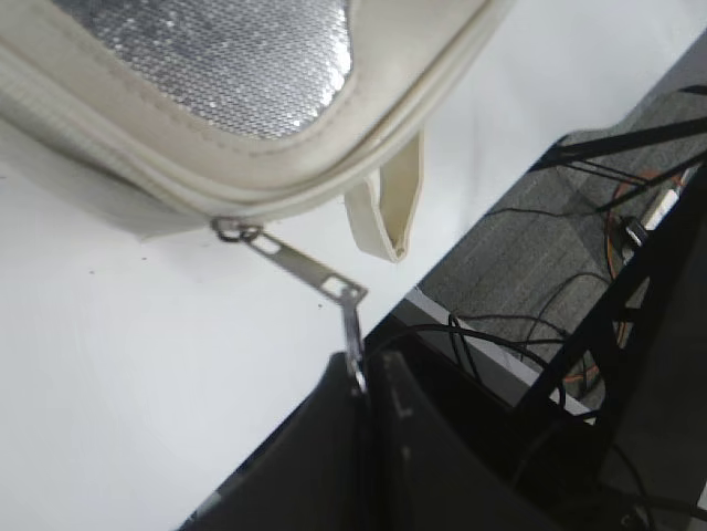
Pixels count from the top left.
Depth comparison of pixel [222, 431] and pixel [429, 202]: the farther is pixel [429, 202].
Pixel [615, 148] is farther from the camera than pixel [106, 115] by 1125 mm.
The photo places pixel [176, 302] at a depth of 262 mm.
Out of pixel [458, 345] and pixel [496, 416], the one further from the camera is pixel [458, 345].
